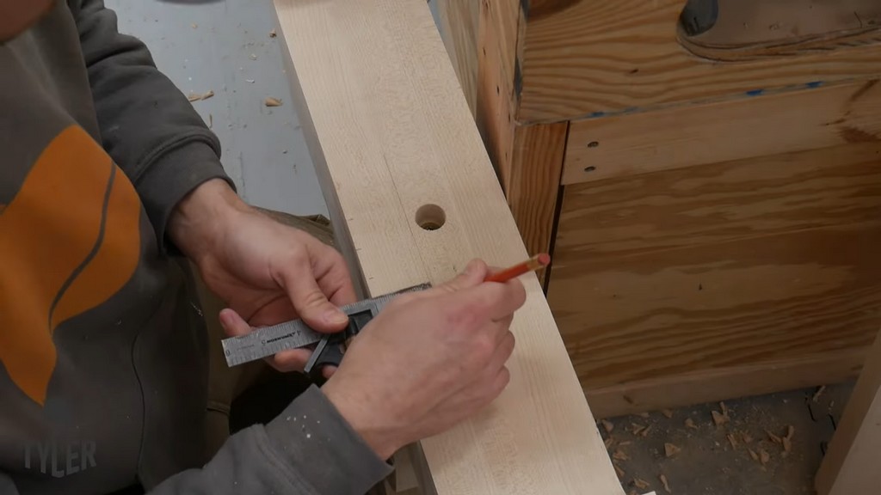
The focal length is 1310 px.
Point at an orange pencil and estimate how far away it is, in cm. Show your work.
Position in the image: (520, 269)
Edge pixels: (484, 281), (550, 257)
Size in pixels = √((550 − 484)² + (281 − 257)²) = 70 px
Actual size ≈ 5.0 cm
Distance = focal length × actual size / size in pixels = 1310 × 5.0 / 70 = 93.6 cm
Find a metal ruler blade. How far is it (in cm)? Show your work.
Position in the image: (295, 331)
Edge pixels: (224, 356), (429, 285)
Size in pixels = √((429 − 224)² + (356 − 285)²) = 217 px
Actual size ≈ 16.6 cm
Distance = focal length × actual size / size in pixels = 1310 × 16.6 / 217 = 100.2 cm
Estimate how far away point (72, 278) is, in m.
1.02
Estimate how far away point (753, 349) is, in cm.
149.2
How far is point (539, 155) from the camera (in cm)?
105.8
